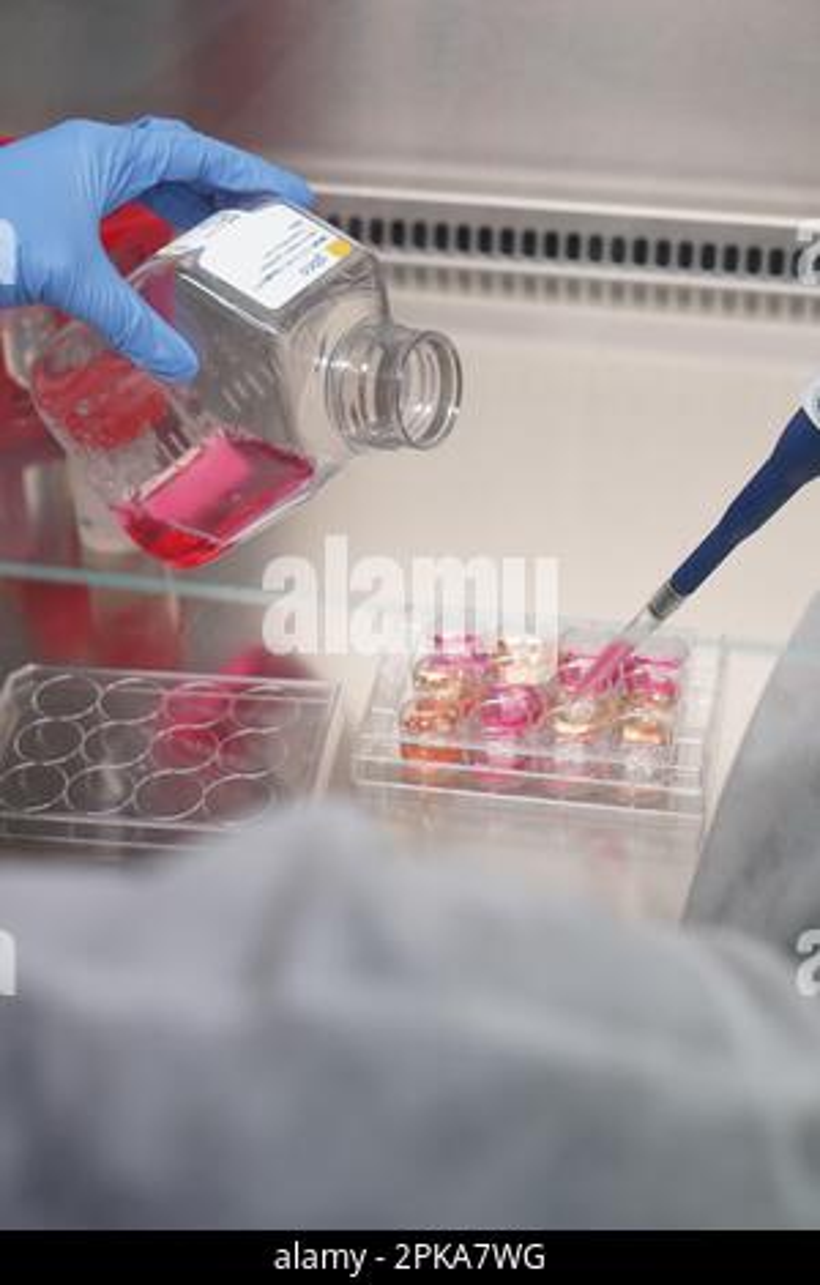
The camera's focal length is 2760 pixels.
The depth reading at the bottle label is 92 centimetres.
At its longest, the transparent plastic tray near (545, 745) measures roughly 13 centimetres.
